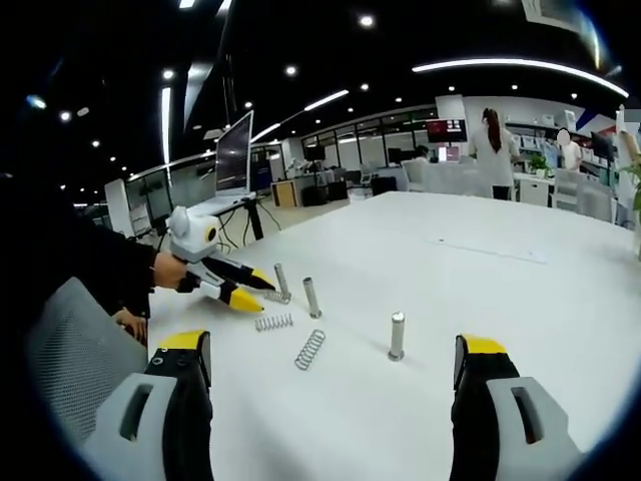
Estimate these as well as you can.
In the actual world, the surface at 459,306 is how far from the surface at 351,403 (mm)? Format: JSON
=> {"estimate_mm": 187}
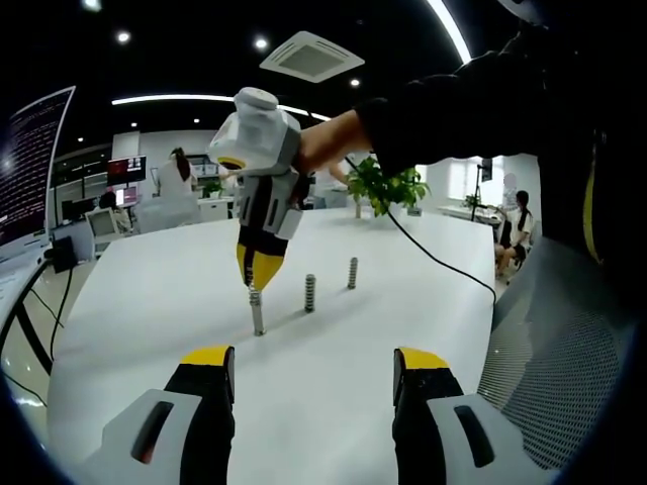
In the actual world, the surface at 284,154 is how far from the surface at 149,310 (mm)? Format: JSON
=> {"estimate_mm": 328}
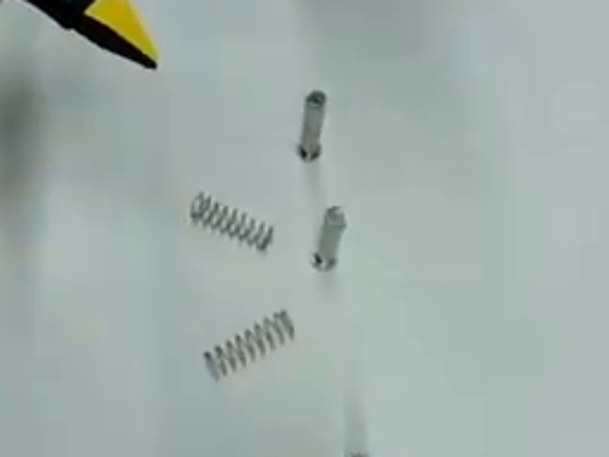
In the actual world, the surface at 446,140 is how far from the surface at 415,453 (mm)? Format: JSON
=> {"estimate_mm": 212}
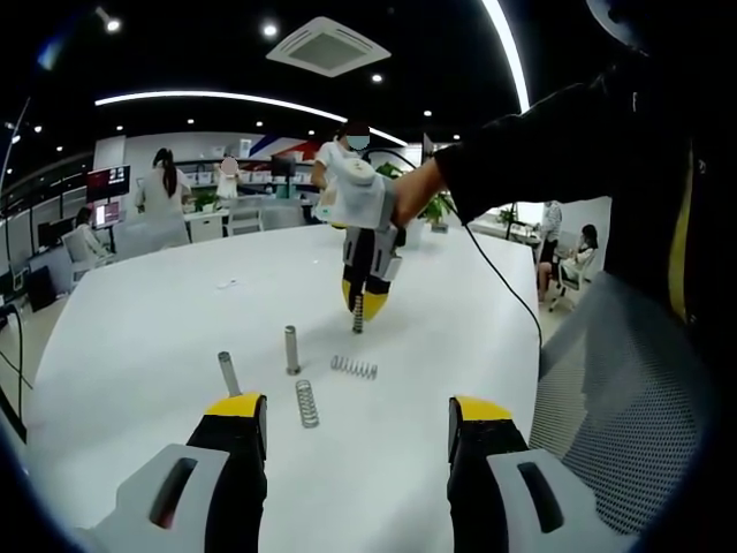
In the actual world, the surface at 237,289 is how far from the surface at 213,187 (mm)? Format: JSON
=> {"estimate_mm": 5107}
